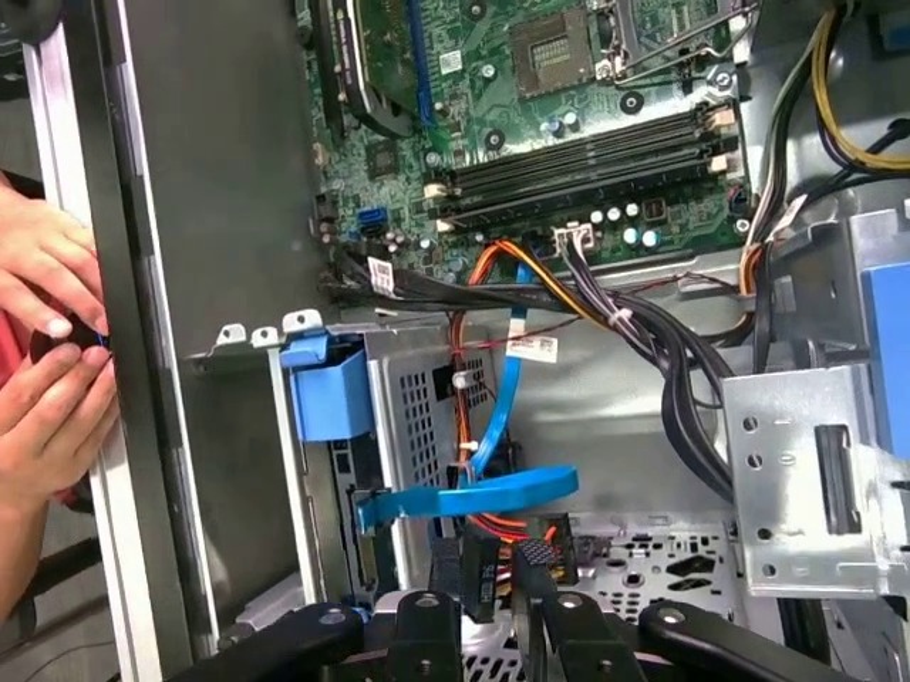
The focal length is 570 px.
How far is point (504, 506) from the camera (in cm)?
16.7
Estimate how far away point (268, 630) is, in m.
0.104
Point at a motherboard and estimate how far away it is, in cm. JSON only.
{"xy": [529, 121], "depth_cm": 31.3}
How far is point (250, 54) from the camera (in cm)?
31.5
